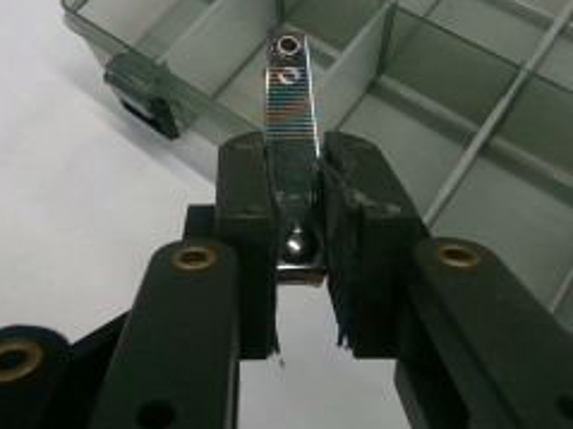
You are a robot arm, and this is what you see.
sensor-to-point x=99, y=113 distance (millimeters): 208
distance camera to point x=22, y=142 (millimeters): 204
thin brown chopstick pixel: not in frame
